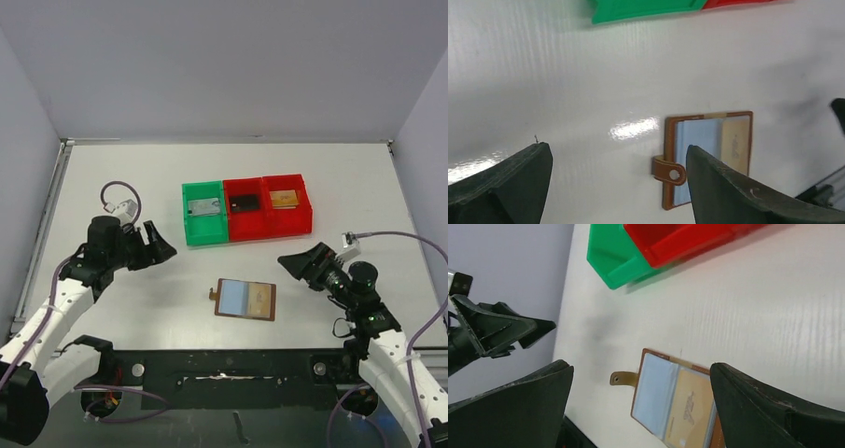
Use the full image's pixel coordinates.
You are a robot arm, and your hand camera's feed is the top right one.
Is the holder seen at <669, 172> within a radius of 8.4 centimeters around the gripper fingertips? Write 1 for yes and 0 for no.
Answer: 0
